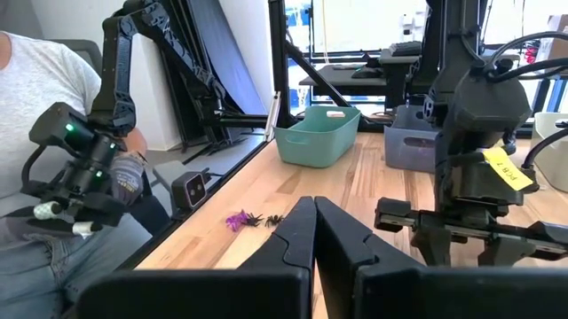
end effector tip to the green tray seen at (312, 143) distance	44 cm
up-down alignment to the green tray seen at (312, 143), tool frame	down by 11 cm
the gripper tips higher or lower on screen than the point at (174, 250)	higher
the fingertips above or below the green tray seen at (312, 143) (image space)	below
